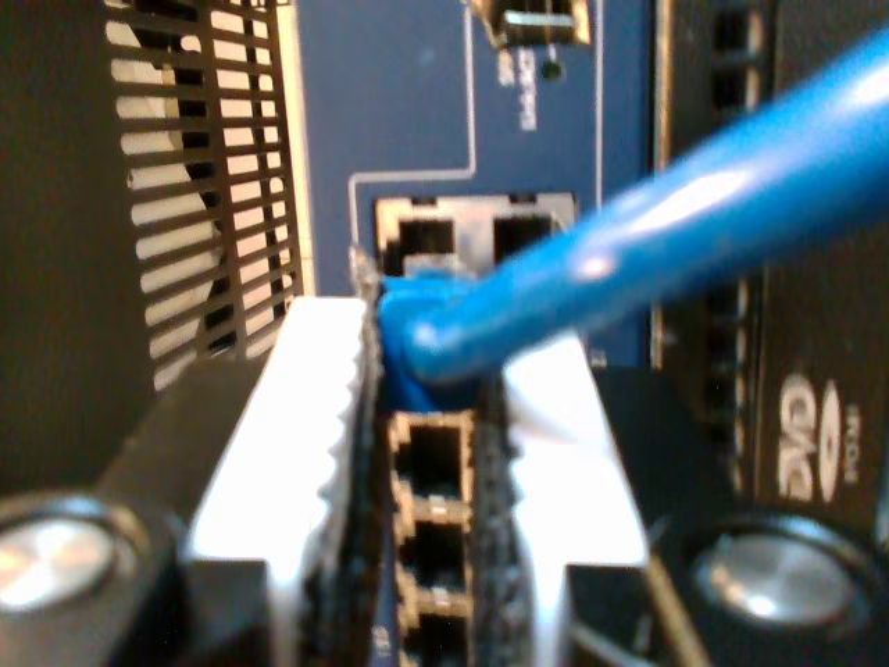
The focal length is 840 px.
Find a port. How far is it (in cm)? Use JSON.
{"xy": [520, 24], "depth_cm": 10.3}
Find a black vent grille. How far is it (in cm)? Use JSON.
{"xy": [196, 66], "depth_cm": 40.4}
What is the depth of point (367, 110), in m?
0.109
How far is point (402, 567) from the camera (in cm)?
12.5
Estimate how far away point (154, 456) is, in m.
0.076
